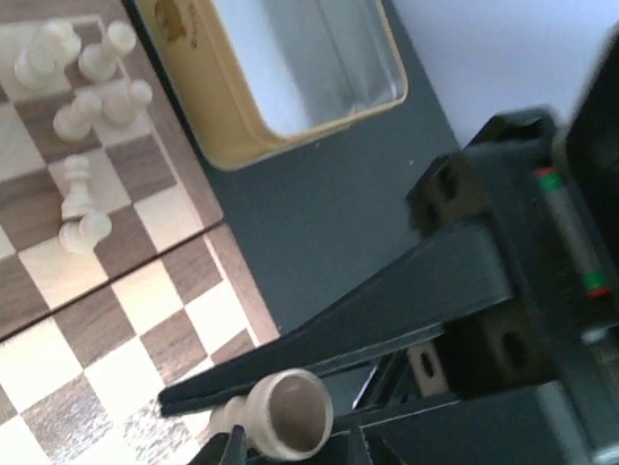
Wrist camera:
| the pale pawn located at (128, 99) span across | 15 mm |
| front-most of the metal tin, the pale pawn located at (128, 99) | The pale pawn |
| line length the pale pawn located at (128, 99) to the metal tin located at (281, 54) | 190 mm |
